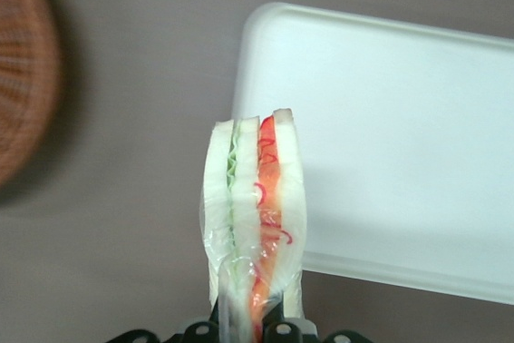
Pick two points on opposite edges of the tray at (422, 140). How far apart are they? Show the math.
Actual span ≈ 26.7 cm
Opposite edges: (385, 282), (426, 27)
Apparent span = √((426 - 385)² + (282 - 27)²) = 258 px
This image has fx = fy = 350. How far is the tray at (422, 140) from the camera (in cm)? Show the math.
Depth = focal length × actual span / apparent span = 350 × 26.7 / 258 = 36.2 cm
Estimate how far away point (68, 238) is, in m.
0.39
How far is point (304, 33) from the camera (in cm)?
35.3
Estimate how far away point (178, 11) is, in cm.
35.7
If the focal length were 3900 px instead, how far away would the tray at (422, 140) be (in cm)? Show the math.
Depth = focal length × actual span / apparent span = 3900 × 26.7 / 258 = 403.6 cm
